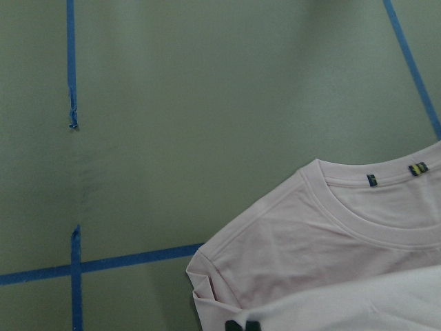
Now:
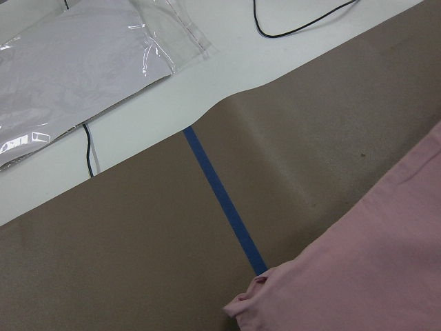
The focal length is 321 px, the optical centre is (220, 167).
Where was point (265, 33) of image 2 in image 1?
out of view
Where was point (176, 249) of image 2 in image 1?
[27, 30]
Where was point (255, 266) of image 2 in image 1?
[70, 54]
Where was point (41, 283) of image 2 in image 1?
out of view
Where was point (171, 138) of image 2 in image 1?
out of view
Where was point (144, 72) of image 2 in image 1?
out of view
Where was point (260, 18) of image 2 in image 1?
out of view
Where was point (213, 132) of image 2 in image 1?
out of view
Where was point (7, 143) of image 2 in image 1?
out of view
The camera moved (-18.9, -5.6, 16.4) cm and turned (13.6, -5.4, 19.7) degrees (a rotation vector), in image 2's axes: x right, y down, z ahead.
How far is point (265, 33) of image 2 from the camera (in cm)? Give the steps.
Same point in image 1: out of view, so can't triangulate
Depth by eye ~ 51.3 cm
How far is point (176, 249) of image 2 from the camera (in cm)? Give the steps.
Same point in image 1: (27, 30)
Lens distortion: small
Corrected for the turn = (27, 30) rotated by (-13.6, 5.4, -19.7) degrees = (54, 176)
Parallax in x = 54 - 176 = -122 px
Pixels from centre = 54 - 220 = -166 px
Depth = (focal length * move right - pixels from centre * move ahead) / parallax = (321 * (-18.9) - (-166) * 16.4) / (-122) = (-6066.9 - (-2722.4)) / (-122) = -3344.5 / (-122) = 27.4 cm
